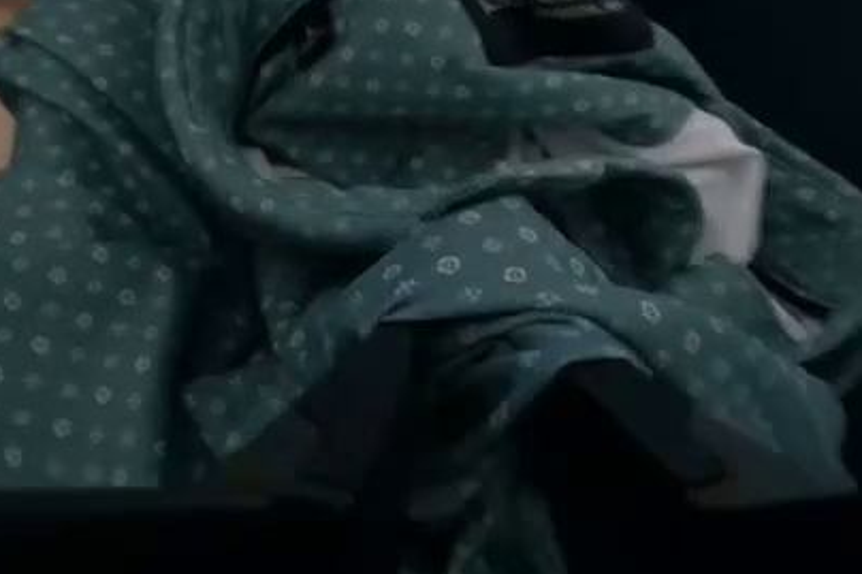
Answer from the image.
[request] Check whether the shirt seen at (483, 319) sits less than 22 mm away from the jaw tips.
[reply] Yes.
